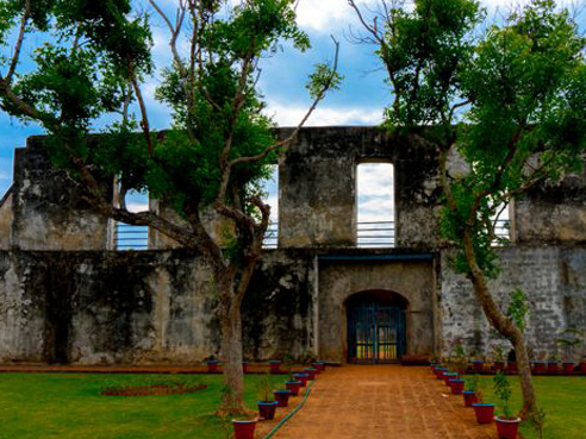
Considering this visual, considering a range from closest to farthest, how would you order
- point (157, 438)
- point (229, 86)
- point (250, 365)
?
point (157, 438) → point (229, 86) → point (250, 365)

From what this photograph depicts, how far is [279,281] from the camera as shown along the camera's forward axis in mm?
14922

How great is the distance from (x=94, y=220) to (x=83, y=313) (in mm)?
2653

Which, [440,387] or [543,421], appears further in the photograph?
[440,387]

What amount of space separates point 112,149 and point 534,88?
17.9 ft

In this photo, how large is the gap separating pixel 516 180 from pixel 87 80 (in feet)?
18.0

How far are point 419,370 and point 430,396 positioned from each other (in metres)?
3.90

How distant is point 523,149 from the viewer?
26.4 ft

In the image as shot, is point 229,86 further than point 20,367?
No

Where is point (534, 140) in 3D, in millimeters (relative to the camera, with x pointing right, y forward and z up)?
(2966, 7962, 969)

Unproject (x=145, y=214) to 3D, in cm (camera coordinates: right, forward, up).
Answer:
(-189, 876, 6)

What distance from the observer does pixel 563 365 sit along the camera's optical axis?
13.1 meters

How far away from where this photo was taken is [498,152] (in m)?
7.97

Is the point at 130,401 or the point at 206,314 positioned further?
the point at 206,314

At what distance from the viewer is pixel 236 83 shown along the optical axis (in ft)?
30.1

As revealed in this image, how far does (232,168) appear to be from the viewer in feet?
30.2

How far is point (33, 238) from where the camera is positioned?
17.3 metres

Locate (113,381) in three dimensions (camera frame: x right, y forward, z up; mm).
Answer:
(-3138, 11958, -2850)

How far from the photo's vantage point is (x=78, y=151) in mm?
8713

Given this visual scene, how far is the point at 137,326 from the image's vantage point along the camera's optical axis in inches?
601

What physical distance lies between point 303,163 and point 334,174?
2.60 feet

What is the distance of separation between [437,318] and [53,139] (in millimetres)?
9094

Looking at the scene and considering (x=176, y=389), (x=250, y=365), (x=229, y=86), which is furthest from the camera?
(x=250, y=365)
